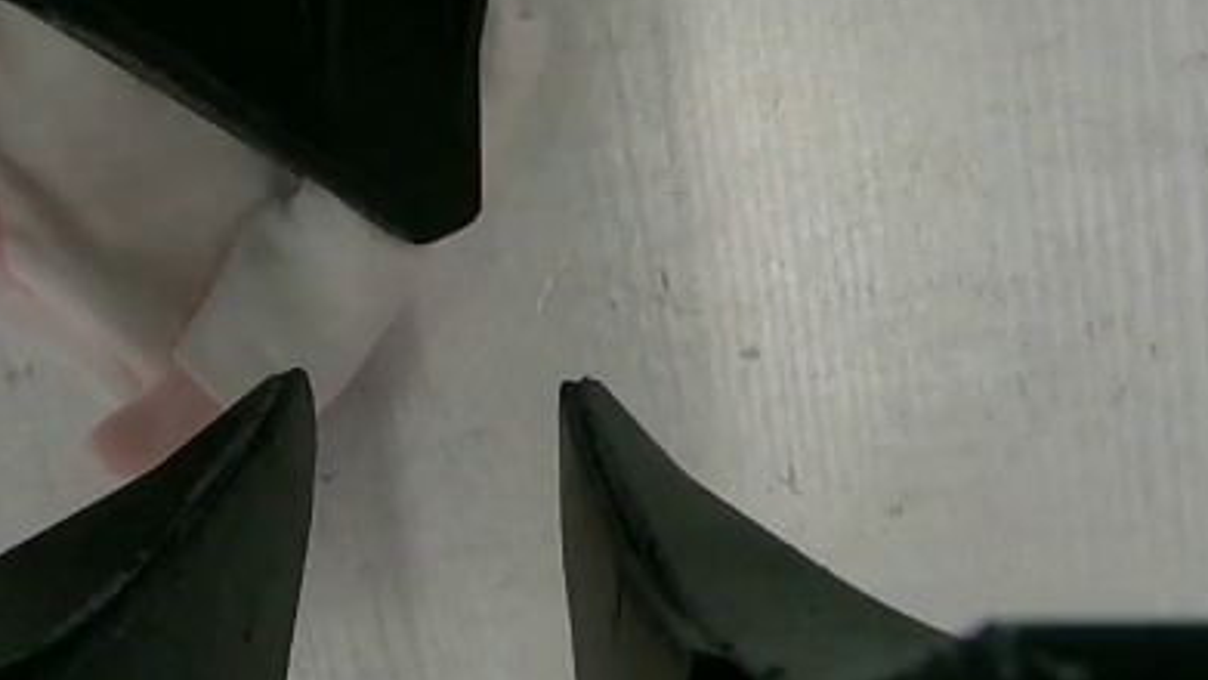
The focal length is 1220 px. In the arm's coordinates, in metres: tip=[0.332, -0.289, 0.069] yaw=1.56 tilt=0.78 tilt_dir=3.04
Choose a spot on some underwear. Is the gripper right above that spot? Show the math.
Underwear: at (196, 202)
Spot straight below the gripper: (428, 328)
Offset right in the picture: about -0.036 m
Offset up in the picture: about 0.021 m
Picture right, in the arm's axes = (cos(yaw), sin(yaw)) = (cos(1.56), sin(1.56)) = (0.011, 1.000)
Picture up, in the arm's axes = (-sin(yaw), cos(yaw)) = (-1.000, 0.011)
Move = offset right * picture right + offset up * picture up = -0.036 * (0.011, 1.000) + 0.021 * (-1.000, 0.011) = (-0.021, -0.036) m
New position = tip + move = (0.332, -0.289) + (-0.021, -0.036) = (0.311, -0.325) m
Distance to move = sqrt((-0.021)^2 + (-0.036)^2) = 0.042 m
Lined up (within 0.02 m)? 0.042 >= 0.02, so no
